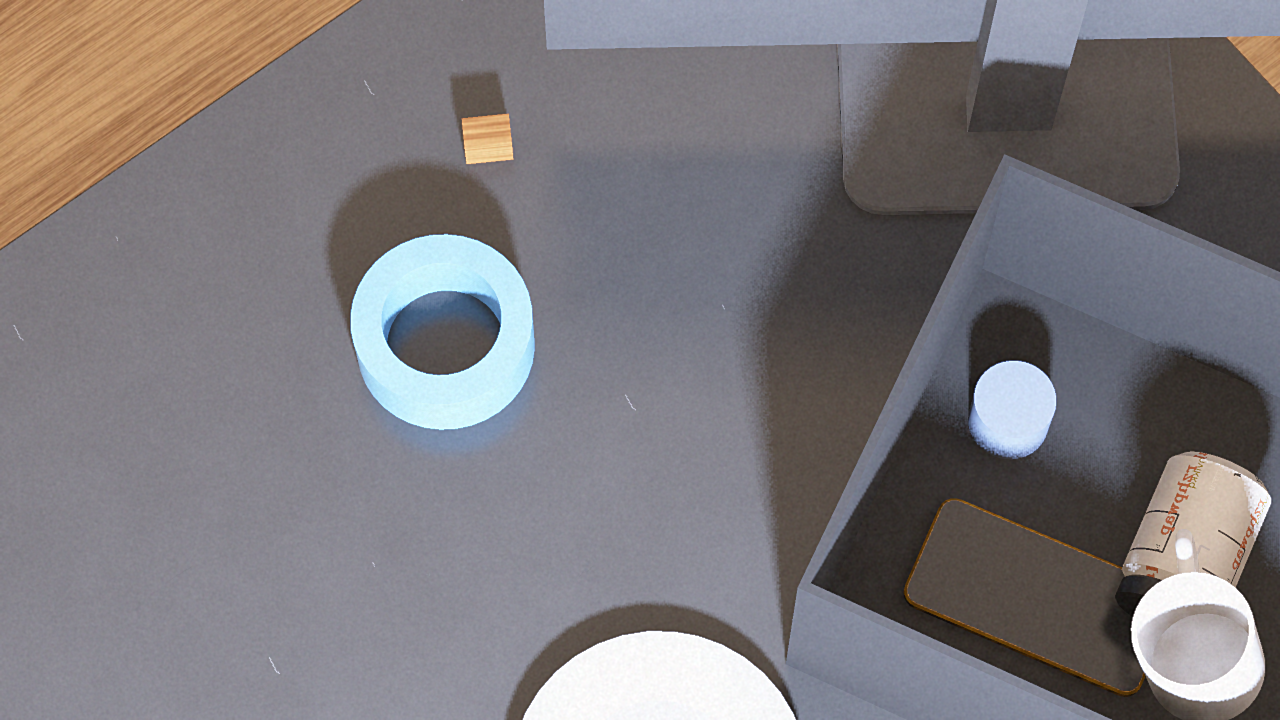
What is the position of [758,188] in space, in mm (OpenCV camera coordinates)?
(78, -112, 2168)

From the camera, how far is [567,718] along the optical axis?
2033 mm

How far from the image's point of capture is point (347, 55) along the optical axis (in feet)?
7.222

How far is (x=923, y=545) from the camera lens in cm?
207.3

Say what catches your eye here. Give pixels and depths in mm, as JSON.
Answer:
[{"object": "phone", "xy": [1026, 595], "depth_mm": 2061}, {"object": "mug", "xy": [1198, 642], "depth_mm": 1982}]

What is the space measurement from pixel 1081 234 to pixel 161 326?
1.941 ft

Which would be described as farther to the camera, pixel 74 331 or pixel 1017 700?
pixel 74 331

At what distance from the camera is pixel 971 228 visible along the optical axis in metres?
1.974

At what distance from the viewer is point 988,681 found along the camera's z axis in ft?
6.209

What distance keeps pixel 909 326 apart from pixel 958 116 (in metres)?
0.148

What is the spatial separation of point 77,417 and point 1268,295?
29.58 inches

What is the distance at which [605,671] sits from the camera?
6.693 feet

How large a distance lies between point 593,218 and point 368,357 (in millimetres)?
187

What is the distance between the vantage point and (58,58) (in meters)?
2.933

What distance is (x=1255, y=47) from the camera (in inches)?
115.57

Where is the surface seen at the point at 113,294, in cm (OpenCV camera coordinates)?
(-34.1, -4.2, 214.3)

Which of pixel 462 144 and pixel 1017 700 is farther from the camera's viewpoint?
pixel 462 144
